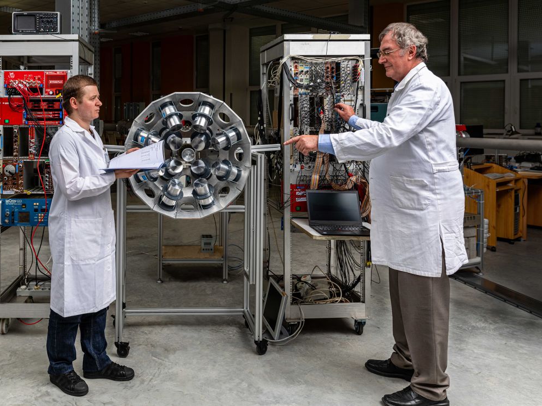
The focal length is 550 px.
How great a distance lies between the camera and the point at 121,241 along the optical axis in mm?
2952

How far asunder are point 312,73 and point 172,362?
70.2 inches

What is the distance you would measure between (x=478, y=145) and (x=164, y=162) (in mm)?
2360

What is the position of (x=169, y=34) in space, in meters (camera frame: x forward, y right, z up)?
(13.20, -2.42, 4.05)

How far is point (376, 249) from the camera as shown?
252cm

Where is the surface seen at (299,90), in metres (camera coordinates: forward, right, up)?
(3.23, 0.17, 0.66)

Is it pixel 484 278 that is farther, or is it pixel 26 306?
pixel 484 278

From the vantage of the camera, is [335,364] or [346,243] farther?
[346,243]

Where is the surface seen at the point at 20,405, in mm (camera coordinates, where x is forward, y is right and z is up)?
(2362, -1080, -875)

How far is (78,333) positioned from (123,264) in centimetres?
61

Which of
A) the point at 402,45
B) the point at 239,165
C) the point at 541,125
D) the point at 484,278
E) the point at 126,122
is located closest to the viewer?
the point at 402,45

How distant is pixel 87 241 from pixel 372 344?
1707 millimetres

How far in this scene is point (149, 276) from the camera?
15.3ft

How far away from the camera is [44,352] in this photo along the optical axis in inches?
116

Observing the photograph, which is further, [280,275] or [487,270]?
[487,270]

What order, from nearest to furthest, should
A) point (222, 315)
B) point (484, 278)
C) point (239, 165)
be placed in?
point (239, 165) → point (222, 315) → point (484, 278)

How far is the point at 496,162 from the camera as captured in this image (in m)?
6.50

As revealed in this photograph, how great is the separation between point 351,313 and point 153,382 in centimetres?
124

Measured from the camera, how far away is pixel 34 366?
2.77 meters

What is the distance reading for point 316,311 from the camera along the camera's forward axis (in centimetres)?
327

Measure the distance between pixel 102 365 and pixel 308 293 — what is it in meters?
1.39

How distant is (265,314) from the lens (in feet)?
11.0

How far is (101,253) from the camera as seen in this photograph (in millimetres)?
2459
